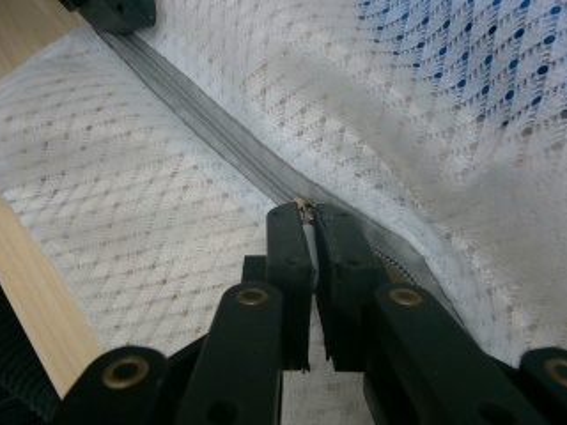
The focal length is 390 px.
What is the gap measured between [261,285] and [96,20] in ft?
0.372

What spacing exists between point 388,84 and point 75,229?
116 millimetres

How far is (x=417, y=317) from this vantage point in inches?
2.49

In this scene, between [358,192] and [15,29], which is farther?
[15,29]

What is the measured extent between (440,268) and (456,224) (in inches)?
0.69

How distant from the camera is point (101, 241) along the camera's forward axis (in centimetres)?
13.2

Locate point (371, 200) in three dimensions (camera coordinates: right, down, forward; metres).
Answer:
(0.024, -0.003, 0.108)

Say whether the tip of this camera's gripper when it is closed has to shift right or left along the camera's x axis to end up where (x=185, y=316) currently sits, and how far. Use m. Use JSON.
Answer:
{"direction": "left", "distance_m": 0.037}

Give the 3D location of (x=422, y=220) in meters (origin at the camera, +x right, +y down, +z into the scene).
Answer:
(0.038, 0.002, 0.106)

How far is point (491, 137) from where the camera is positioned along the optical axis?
0.107 metres

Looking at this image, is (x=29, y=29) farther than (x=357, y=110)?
Yes

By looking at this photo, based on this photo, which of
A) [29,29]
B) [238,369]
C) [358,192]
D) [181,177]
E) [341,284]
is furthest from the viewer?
[29,29]

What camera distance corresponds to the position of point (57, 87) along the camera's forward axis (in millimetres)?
135

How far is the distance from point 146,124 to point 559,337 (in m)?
0.139

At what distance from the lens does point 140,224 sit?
0.130 metres

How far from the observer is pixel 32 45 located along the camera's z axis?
156 millimetres

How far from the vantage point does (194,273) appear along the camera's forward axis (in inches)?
4.86

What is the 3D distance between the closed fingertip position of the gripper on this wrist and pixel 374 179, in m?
0.026

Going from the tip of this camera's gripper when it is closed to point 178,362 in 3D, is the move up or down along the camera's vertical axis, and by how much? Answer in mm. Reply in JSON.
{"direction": "down", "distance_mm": 18}

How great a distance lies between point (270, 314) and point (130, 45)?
125mm

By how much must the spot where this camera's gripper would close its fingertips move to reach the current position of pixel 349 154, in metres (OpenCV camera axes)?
(0.014, -0.024, 0.004)

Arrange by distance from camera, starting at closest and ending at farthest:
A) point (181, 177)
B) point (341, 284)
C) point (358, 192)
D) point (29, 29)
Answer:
1. point (341, 284)
2. point (358, 192)
3. point (181, 177)
4. point (29, 29)

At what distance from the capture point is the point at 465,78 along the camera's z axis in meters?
0.111

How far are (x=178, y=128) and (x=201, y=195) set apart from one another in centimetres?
2.7

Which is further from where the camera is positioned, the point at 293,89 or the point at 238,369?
the point at 293,89

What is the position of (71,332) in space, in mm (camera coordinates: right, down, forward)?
(-73, 41, 131)

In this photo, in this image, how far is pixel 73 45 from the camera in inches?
5.59
